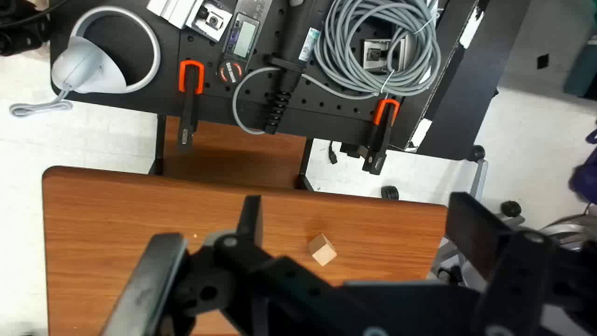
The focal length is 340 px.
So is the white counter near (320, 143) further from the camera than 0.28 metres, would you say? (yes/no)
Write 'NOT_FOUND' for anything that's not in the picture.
NOT_FOUND
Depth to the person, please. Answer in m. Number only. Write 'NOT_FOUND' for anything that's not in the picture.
NOT_FOUND
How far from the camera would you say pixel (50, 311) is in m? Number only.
0.493
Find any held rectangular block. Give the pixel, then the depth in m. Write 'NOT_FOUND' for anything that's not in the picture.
NOT_FOUND
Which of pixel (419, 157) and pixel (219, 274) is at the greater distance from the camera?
pixel (419, 157)
